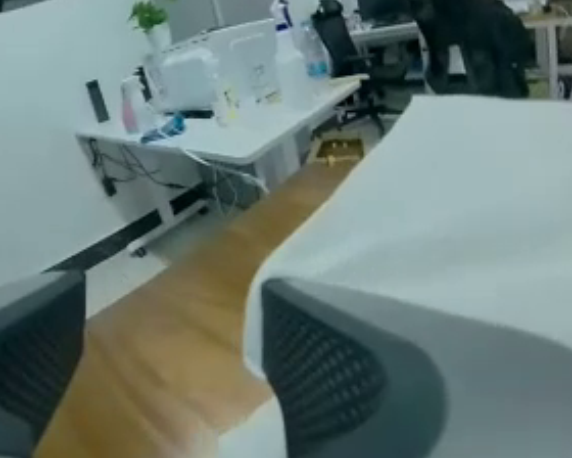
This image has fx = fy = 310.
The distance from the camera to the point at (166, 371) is 280 millimetres.
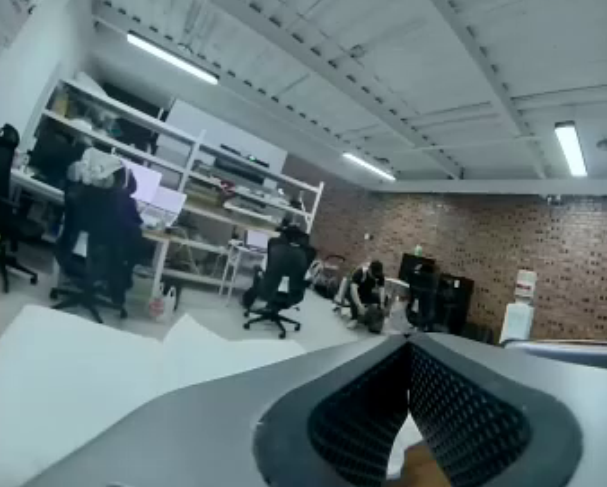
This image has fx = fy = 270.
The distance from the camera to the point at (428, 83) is 2200 millimetres.
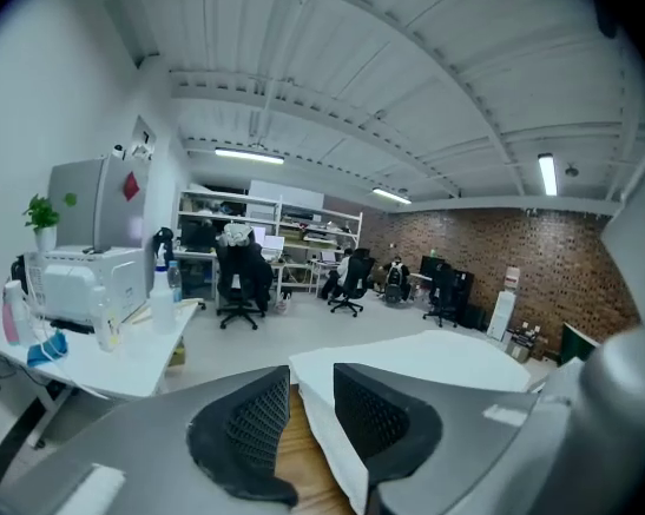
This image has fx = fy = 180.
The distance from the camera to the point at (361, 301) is 3805 millimetres.
